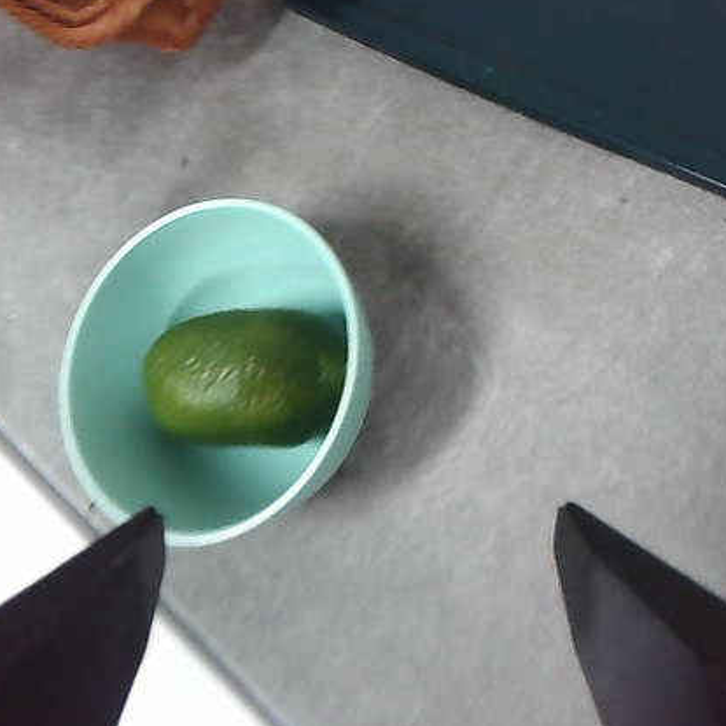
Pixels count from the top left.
<question>Estimate the left/right move needed to align the gripper with the bowl @ x=114, y=425.</question>
<answer>9.1 centimeters left</answer>
<question>Please find the distance between the avocado @ x=245, y=376 and the gripper's fingertips.</question>
<answer>14.7 centimeters</answer>
<question>How far is the bowl @ x=114, y=425 in front of your fingers, counting only the gripper's forward direction?</question>
<answer>15.8 centimeters</answer>
